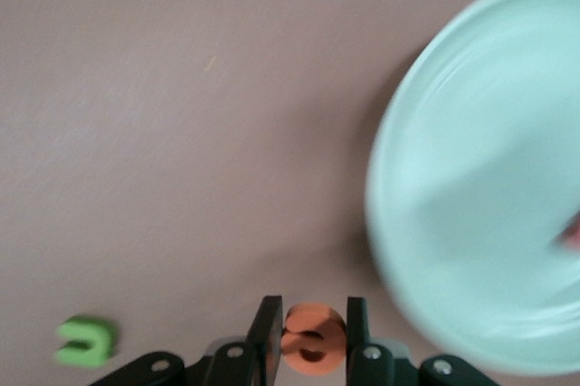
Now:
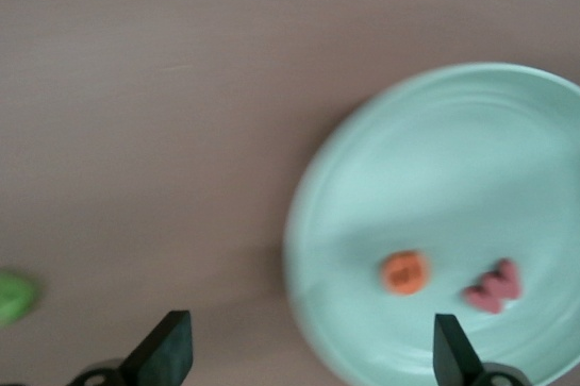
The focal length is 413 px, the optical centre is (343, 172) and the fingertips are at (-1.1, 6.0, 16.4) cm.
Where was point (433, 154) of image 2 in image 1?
[492, 98]
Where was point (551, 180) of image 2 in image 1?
out of view
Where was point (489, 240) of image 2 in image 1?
[573, 178]
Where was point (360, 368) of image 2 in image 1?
[477, 343]
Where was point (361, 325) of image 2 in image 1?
[458, 297]
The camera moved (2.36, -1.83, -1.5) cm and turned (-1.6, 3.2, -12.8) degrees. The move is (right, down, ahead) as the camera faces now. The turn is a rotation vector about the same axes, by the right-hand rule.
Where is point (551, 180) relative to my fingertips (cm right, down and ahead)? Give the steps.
In image 1: out of view, so can't triangulate
Depth by eye ≈ 23.7 cm
Right of the camera ≈ 12.1 cm
Down from the camera ≈ 0.4 cm
From the fingertips = (right, down, depth) - fingertips = (12.1, 0.4, 23.7) - (-1.1, 6.0, 16.4) = (13.2, -5.6, 7.3) cm
If I closed now, would that point be between the fingertips? no
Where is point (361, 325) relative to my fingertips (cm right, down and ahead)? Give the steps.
In image 1: (458, 297)
Lens distortion: small
Corrected for the turn = (458, 297) rotated by (1.6, -3.2, 12.8) degrees = (404, 303)
Disparity in x = 404 - 361 = 43 px
Pixels from centre = 404 - 343 = 61 px
Depth = (focal length · move right - pixels from centre · move ahead) / disparity = (413 · 2.36 - 61 · (-1.5)) / 43 = (974.68 - (-91.5)) / 43 = 1066.18 / 43 = 24.8 cm
Right of the camera = (x - centre x) · depth / focal length = (361 - 343) · 24.8 / 413 = 1.1 cm
Down from the camera = (y - centre y) · depth / focal length = (325 - 172) · 24.8 / 413 = 9.2 cm
From the fingertips = (right, down, depth) - fingertips = (1.1, 9.2, 24.8) - (-1.1, 6.0, 16.4) = (2.2, 3.2, 8.4) cm
If I closed now, would that point be between the fingertips? no
